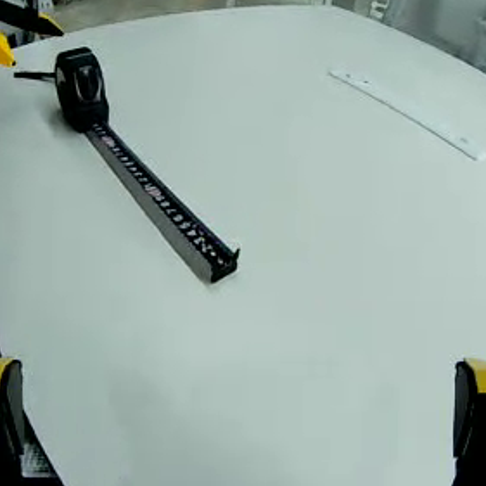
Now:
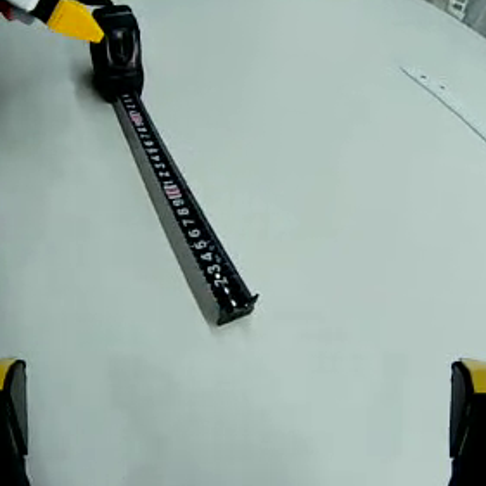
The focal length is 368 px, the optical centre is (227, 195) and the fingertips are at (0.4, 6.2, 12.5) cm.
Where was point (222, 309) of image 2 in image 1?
[213, 268]
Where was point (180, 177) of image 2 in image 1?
[156, 179]
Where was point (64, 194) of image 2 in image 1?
[60, 207]
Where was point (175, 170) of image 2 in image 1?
[150, 175]
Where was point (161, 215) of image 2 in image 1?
[148, 211]
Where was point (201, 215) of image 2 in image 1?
[182, 206]
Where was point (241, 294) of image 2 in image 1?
[225, 254]
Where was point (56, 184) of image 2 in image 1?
[50, 200]
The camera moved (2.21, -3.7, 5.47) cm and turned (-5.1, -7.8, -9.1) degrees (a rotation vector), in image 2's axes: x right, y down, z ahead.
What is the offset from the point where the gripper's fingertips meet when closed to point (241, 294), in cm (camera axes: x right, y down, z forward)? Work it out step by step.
In image 1: (225, 254)
Lens distortion: small
With the camera's turn undone = (225, 254) rotated by (5.1, 7.8, 9.1) degrees = (268, 224)
Parallax in y = 224 - 294 = -70 px
Pixels from centre = 224 - 195 = 29 px
Depth = (focal length × move down - pixels from centre × move ahead) / parallax = (368 × (-3.7) - 29 × 5.47) / (-70) = (-1361.6 - 158.63) / (-70) = -1520.23 / (-70) = 21.7 cm
Right of the camera ≈ 0.8 cm
Down from the camera ≈ 6.0 cm
From the fingertips = (right, down, depth) - fingertips = (0.8, 6.0, 21.7) - (0.4, 6.2, 12.5) = (0.4, -0.2, 9.2) cm
Would closing now pinch that exact spot? no
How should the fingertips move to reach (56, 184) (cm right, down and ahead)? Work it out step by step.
In image 1: (50, 200)
Lens distortion: significant, but it mostly cancels in the depth
With the camera's turn undone = (50, 200) rotated by (5.1, 7.8, 9.1) degrees = (111, 145)
Parallax in x = 111 - 56 = 55 px
Pixels from centre = 111 - 227 = -116 px
Depth = (focal length × move right - pixels from centre × move ahead) / parallax = (368 × 2.21 - (-116) × 5.47) / 55 = (813.28 - (-634.52)) / 55 = 1447.8 / 55 = 26.3 cm
Right of the camera ≈ -13.2 cm
Down from the camera ≈ -0.9 cm
From the fingertips = (right, down, depth) - fingertips = (-13.2, -0.9, 26.3) - (0.4, 6.2, 12.5) = (-13.6, -7.1, 13.8) cm
Would closing now pinch that exact spot? no
